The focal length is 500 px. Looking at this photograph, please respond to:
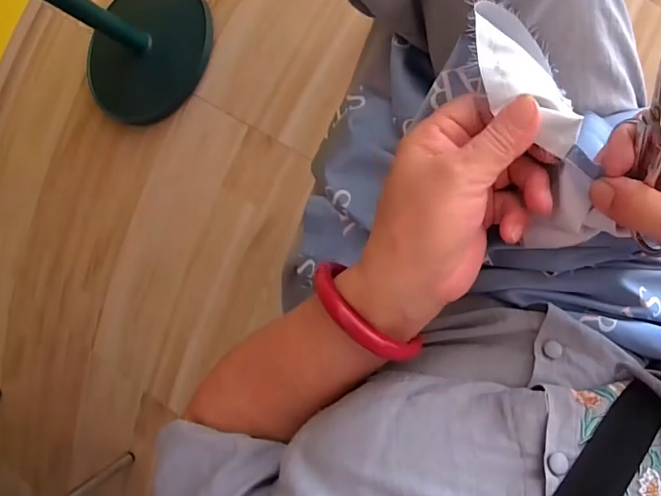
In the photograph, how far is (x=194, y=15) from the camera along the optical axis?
874 mm

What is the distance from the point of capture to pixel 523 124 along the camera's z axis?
0.21m

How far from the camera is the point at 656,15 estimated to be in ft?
2.40

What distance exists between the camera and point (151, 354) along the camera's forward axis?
99.2 cm

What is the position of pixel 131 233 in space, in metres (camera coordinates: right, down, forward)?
(-0.419, -0.019, 0.967)

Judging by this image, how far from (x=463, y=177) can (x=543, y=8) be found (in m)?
0.12

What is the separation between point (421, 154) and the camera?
0.23 m

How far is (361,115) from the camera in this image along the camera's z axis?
0.37 meters

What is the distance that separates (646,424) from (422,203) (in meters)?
0.17

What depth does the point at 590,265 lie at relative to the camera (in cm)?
28.6

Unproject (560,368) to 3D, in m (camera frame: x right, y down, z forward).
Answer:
(0.131, 0.074, 0.262)

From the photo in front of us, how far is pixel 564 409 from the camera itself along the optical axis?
0.739 feet

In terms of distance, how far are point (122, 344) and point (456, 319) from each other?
2.921 feet

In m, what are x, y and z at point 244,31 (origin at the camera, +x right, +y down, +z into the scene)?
(-0.185, -0.402, 0.879)

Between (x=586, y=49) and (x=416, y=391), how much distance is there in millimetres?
221

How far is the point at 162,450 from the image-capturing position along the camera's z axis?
0.32 meters
